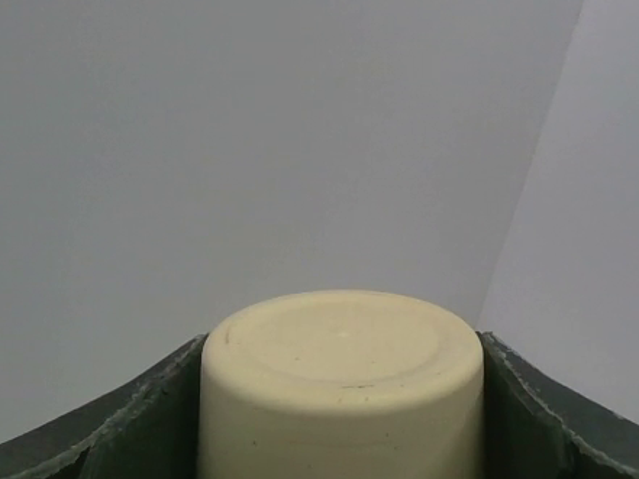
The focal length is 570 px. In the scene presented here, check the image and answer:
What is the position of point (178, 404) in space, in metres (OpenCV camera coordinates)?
(-0.027, 0.033, 0.114)

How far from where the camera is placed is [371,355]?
10.8 cm

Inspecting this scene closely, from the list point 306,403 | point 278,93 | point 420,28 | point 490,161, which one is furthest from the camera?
point 490,161

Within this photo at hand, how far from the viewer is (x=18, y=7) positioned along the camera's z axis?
1.039 feet

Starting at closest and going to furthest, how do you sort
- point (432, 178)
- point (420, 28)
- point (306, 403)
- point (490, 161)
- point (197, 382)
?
point (306, 403) → point (197, 382) → point (420, 28) → point (432, 178) → point (490, 161)

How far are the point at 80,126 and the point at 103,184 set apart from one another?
0.042 m

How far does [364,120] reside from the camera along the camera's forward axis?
0.511 metres

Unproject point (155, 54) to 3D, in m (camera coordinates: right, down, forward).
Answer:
(-0.102, -0.117, 0.371)

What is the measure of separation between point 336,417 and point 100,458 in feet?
0.114

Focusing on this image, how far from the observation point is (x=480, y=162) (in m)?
0.661

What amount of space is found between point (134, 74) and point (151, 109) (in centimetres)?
2.5

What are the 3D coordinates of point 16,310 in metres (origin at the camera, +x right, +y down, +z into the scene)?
(-0.195, 0.046, 0.385)

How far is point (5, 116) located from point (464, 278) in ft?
1.903

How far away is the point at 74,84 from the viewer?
0.349m

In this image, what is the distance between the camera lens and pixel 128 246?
416mm

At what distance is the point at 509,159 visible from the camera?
0.702m

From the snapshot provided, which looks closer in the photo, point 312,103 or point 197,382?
point 197,382

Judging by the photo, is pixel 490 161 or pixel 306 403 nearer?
pixel 306 403

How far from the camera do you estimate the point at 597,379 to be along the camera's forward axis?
71.5 cm

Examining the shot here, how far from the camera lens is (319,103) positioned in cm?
47.0

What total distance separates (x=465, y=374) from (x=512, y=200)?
696 millimetres

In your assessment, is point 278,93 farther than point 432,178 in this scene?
No

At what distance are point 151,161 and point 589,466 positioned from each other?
1.227 feet
